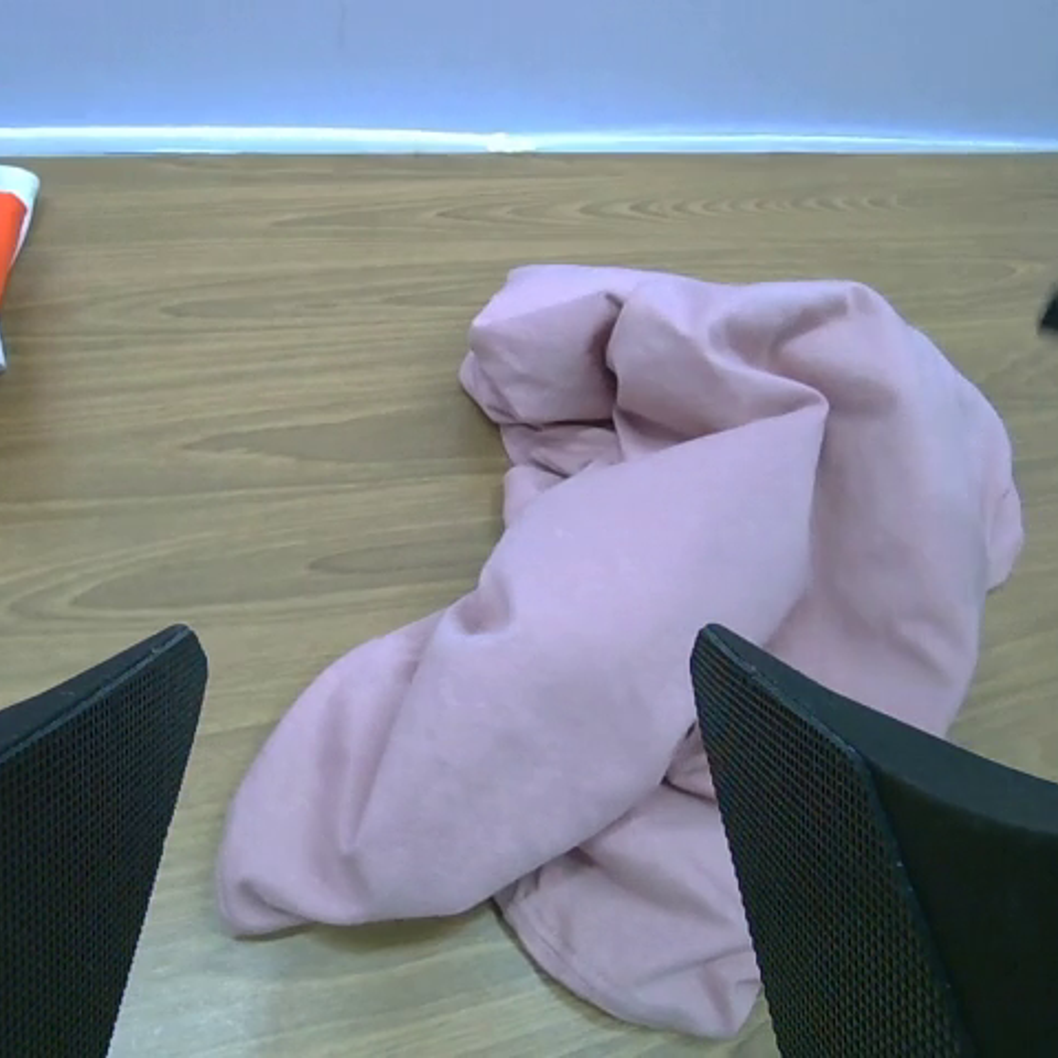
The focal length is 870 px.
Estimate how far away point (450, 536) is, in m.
0.387
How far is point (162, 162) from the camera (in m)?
0.515
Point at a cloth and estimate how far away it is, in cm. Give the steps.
Pixel: (761, 461)
Edges: (510, 922), (834, 283)
Span in the image = √((834 - 510)² + (922 - 283)²) = 716 px
True span ≈ 27.7 cm
Depth = focal length × true span / span in the image = 870 × 27.7 / 716 = 33.7 cm
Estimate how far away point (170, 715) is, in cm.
13.5
